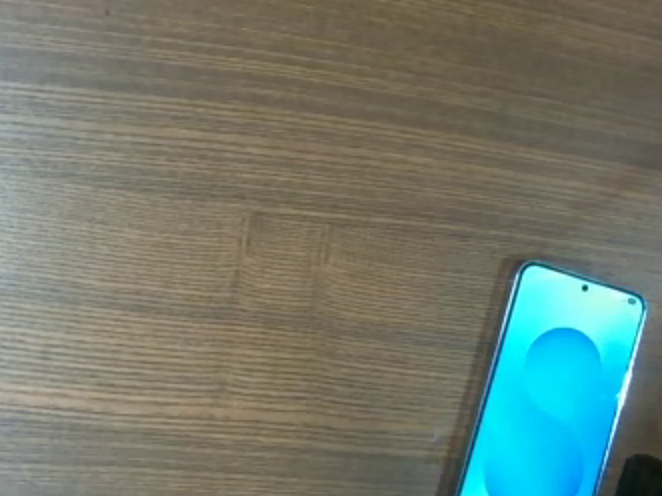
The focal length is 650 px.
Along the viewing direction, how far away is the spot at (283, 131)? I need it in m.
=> 0.296
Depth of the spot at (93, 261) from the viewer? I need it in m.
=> 0.277
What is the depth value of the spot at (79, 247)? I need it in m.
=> 0.276
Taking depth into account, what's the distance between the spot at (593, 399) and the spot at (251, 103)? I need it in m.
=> 0.215
